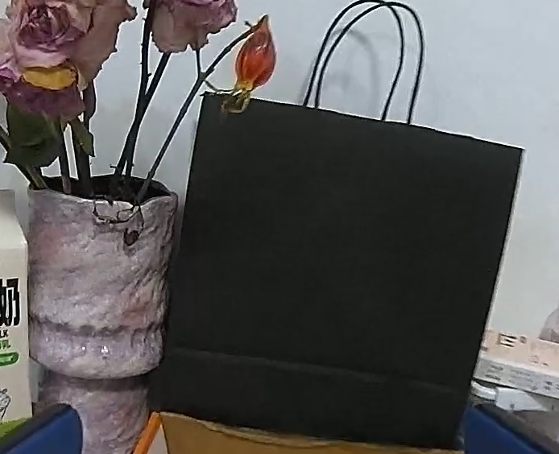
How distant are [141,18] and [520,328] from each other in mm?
489

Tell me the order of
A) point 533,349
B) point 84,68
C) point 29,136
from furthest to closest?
point 533,349 > point 29,136 > point 84,68

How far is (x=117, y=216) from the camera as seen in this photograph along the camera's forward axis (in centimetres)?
42.9

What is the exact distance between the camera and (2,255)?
415mm

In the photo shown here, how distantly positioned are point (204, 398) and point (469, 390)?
219mm

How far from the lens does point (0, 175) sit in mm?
553

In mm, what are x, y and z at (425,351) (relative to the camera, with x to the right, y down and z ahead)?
(118, 99, 466)

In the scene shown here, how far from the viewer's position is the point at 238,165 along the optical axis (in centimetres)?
44.8

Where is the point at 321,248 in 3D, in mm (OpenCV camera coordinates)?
(32, 16, 457)

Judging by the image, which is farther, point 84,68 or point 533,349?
point 533,349

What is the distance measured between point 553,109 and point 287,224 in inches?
12.01

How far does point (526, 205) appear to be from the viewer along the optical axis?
565mm

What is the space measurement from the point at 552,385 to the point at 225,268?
29.2cm

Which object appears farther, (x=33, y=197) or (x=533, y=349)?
(x=533, y=349)

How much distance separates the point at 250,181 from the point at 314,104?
0.130m

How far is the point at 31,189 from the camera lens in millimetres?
446

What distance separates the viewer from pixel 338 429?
476mm

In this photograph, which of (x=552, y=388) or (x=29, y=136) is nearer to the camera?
(x=29, y=136)

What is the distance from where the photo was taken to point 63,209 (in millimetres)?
427

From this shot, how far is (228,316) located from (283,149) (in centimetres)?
13.6

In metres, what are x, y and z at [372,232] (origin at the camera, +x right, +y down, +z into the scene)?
(0.071, 0.004, 0.454)

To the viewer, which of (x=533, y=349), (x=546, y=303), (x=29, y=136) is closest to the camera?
(x=29, y=136)

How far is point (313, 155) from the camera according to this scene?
0.448 m
